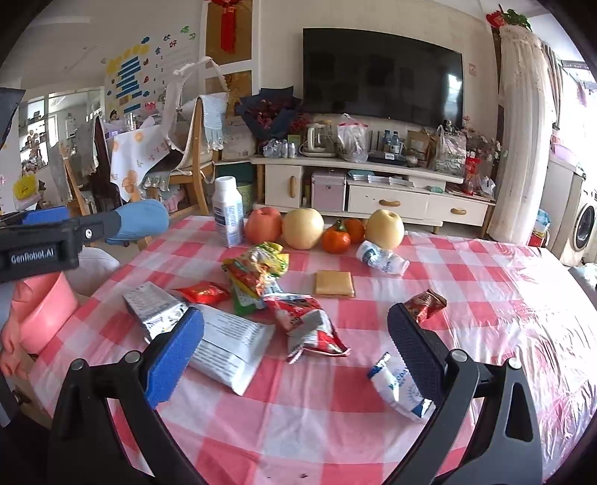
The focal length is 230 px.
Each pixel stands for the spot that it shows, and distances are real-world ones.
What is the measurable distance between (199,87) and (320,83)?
995 millimetres

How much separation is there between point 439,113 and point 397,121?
353 mm

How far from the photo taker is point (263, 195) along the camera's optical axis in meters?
1.551

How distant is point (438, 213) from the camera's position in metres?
1.345

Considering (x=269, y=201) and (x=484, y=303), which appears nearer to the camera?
(x=484, y=303)

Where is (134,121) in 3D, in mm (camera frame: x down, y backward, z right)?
(-770, -1025, -1012)

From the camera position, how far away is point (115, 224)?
126 mm

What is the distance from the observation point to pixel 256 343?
0.242 meters

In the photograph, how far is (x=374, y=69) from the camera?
3.859 feet

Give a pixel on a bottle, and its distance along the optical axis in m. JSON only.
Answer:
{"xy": [228, 213], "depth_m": 0.411}

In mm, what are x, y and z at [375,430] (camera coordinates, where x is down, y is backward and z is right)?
(178, -153, 77)

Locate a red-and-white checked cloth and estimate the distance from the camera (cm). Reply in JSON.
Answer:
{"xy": [466, 284], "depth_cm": 32.8}

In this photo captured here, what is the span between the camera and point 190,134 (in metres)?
1.162

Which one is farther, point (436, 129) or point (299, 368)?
point (436, 129)

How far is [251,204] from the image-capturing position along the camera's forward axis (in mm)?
1664

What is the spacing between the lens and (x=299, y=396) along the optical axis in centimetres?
19.4

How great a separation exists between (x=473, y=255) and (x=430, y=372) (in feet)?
1.637

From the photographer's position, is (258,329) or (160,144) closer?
(258,329)

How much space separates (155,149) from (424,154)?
71.26 inches

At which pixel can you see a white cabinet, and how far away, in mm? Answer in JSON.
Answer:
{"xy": [373, 191], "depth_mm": 1370}
